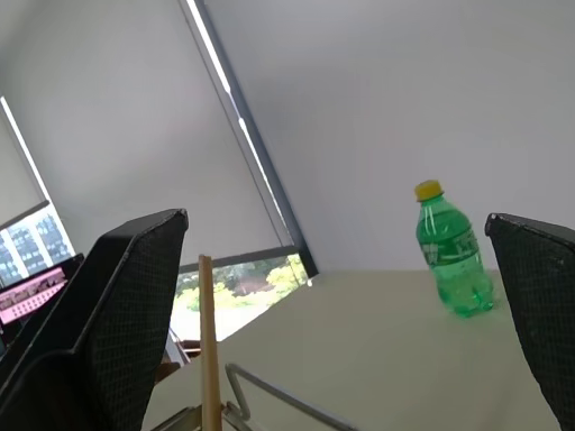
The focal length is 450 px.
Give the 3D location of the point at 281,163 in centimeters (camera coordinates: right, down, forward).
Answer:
(-1.4, -11.4, 96.1)

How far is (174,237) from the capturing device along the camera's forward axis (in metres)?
0.092

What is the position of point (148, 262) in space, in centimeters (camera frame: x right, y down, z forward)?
(-2.4, 0.8, 7.7)

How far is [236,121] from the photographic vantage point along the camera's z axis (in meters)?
0.995

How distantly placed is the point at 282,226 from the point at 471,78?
1.743 feet

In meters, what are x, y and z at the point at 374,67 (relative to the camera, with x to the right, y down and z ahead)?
(0.147, -0.250, 0.745)

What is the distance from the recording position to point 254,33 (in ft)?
2.909

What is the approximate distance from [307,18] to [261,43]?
0.410 ft

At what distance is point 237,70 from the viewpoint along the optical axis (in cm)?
94.5

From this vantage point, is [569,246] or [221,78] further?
[221,78]

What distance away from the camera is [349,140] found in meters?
0.833

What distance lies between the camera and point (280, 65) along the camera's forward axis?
0.874m

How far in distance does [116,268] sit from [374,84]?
74.9 cm

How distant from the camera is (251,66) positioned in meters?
0.919

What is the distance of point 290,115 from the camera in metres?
0.904

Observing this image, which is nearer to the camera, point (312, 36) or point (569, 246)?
point (569, 246)

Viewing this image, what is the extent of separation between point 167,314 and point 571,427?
0.073 m

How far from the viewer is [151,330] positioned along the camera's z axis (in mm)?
76

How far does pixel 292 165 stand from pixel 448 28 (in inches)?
16.32

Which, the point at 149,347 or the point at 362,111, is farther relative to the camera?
the point at 362,111
